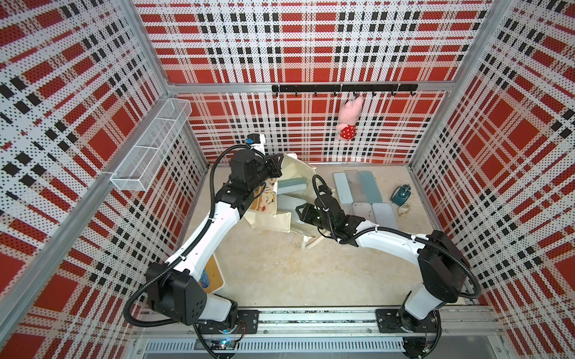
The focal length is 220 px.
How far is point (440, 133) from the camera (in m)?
1.046
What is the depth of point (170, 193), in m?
0.962
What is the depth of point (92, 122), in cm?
60.0
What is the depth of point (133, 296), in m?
0.381
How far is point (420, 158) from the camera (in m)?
1.198
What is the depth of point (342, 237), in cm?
62.0
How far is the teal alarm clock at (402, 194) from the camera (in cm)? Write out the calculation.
Opposite edges: (393, 202), (410, 185)
Real size ≈ 10.5 cm
Size in pixels = √((410 − 393)² + (202 − 185)²) = 24 px
Depth = focal length × real size / size in pixels = 220 × 10.5 / 24 = 96.2 cm
